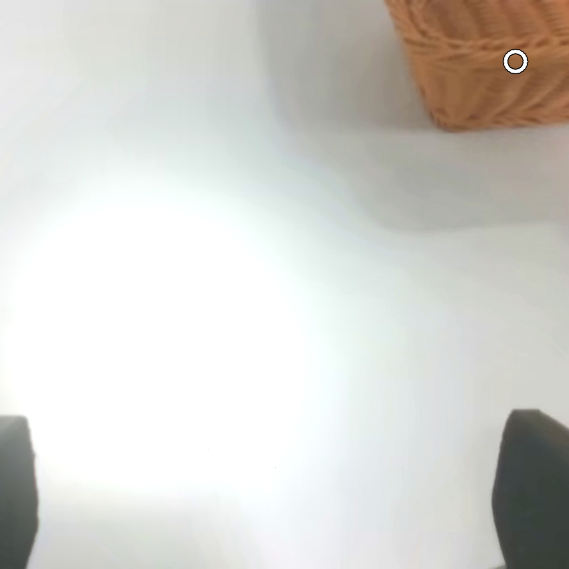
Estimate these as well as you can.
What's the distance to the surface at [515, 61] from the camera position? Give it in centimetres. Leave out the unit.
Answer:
36.1
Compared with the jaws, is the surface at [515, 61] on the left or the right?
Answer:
right
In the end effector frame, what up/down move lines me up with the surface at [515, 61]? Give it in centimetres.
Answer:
up by 5.5
